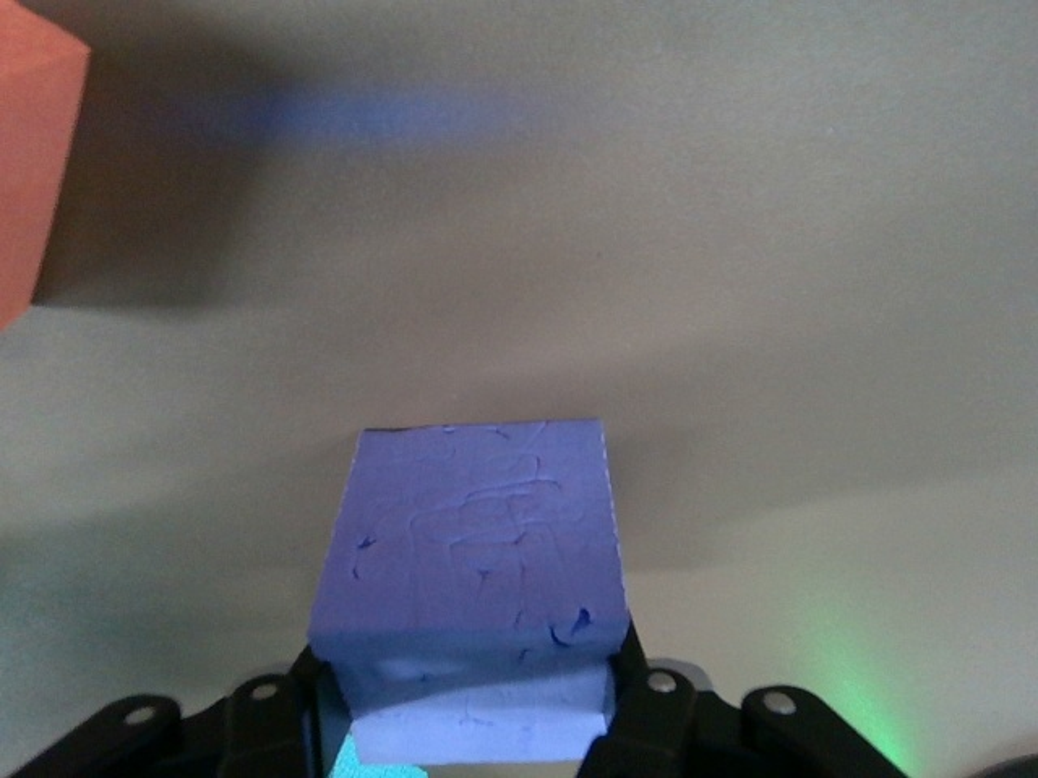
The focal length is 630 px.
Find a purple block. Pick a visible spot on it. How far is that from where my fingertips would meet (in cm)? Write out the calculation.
Where the fingertips would meet: at (481, 619), depth ≈ 16.4 cm
Purple block: at (471, 592), depth ≈ 12.5 cm
Forward = object depth - fingertip depth = 12.5 - 16.4 = -3.9 cm
Right of the fingertips ≈ 0.0 cm
Down from the fingertips ≈ -2.0 cm
Total distance = sqrt(forward^2 + right^2 + down^2) = sqrt((-3.9)^2 + 0.0^2 + (-2.0)^2) = 4.4 cm
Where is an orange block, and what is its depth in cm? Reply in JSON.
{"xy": [41, 57], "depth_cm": 10.1}
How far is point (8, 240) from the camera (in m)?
0.116
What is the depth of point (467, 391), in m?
0.157
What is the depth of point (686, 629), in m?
0.228
